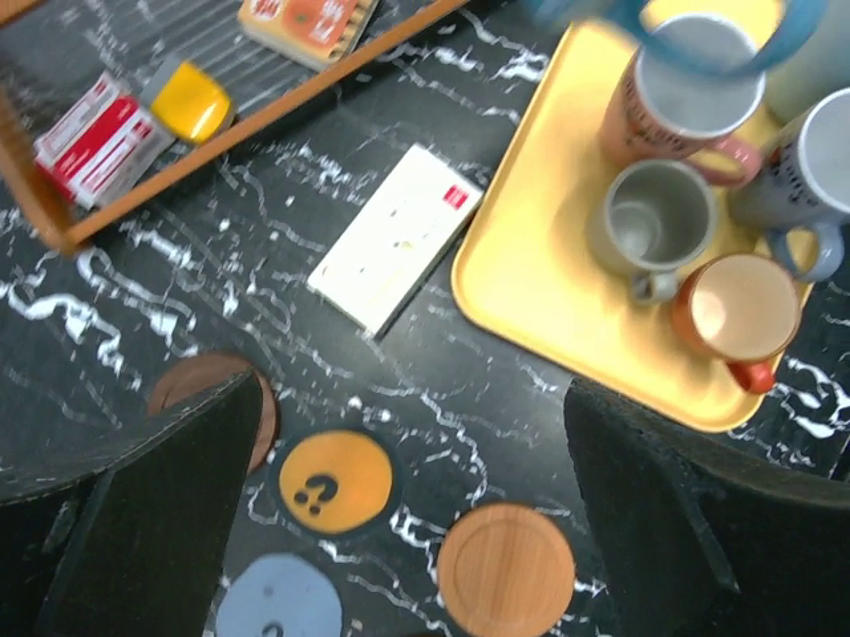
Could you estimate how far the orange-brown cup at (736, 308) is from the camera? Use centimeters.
32.4 cm
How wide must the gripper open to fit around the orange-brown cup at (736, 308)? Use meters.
0.066 m
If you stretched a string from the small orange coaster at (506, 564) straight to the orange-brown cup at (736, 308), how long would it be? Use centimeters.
22.0 cm
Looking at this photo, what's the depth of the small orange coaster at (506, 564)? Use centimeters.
33.8 cm
